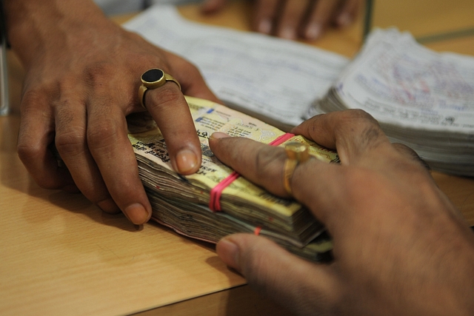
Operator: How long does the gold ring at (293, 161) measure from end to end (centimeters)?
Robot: Approx. 2.4 cm.
